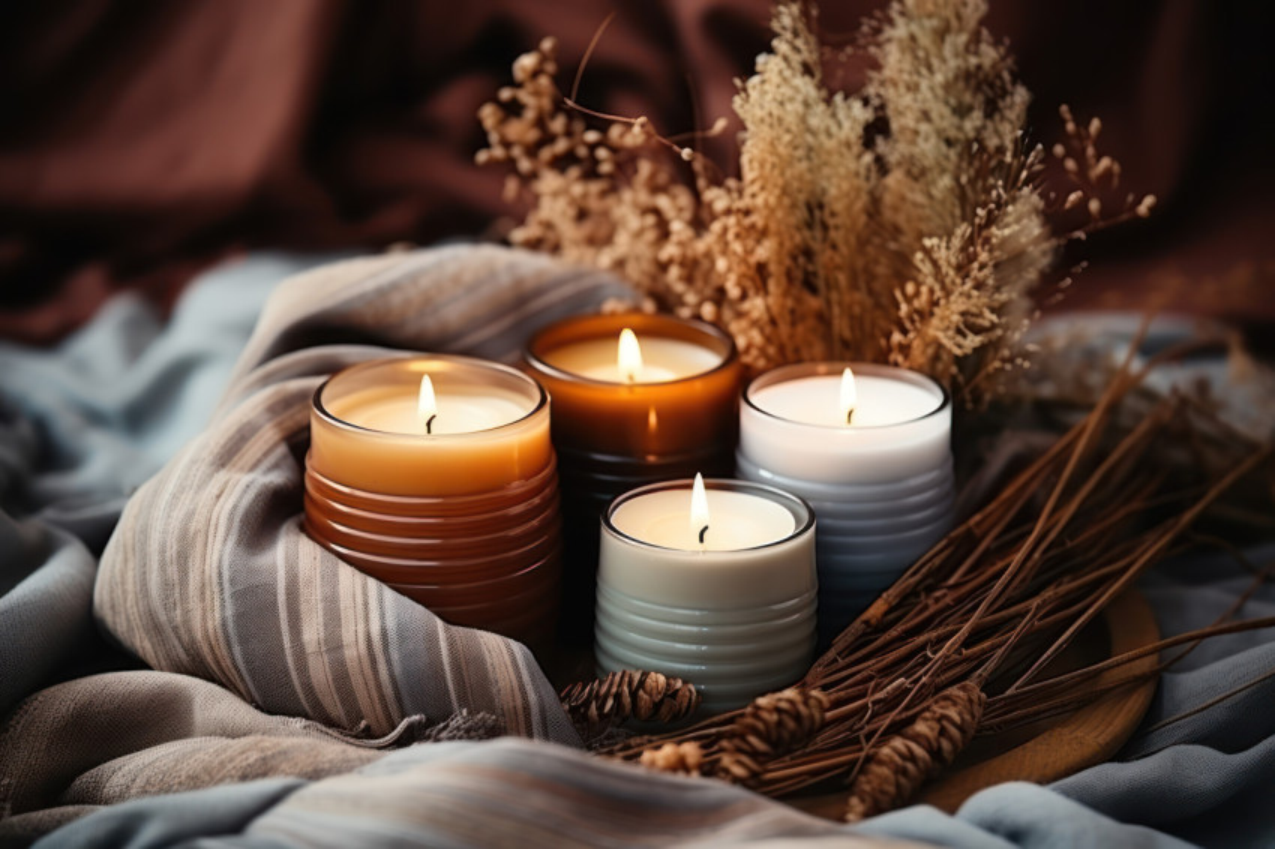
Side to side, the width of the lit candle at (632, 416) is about 79 millimetres.
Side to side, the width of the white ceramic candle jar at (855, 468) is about 70 millimetres.
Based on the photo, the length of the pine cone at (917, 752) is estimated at 56 millimetres.
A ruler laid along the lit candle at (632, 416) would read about 116 millimetres.
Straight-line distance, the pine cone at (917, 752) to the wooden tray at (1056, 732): 67 millimetres.
